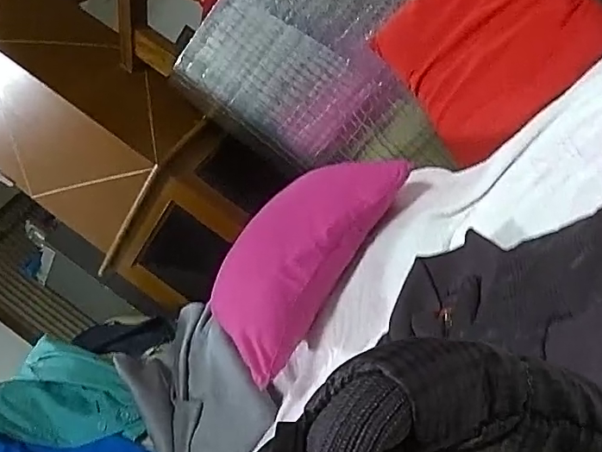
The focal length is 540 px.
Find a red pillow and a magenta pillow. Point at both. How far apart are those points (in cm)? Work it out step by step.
Red pillow: pixel (500, 30), depth ~ 84.8 cm
Magenta pillow: pixel (285, 264), depth ~ 85.9 cm
Gap across the image ~ 57.7 cm
Depth gap = 85.9 - 84.8 = 1.1 cm
Straight-line distance = sqrt(gap across the image**2 + depth gap**2) = sqrt(57.7**2 + 1.1**2) = 57.7 cm
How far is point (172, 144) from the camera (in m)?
1.274
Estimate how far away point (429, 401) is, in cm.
12.1
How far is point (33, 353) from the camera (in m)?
1.213
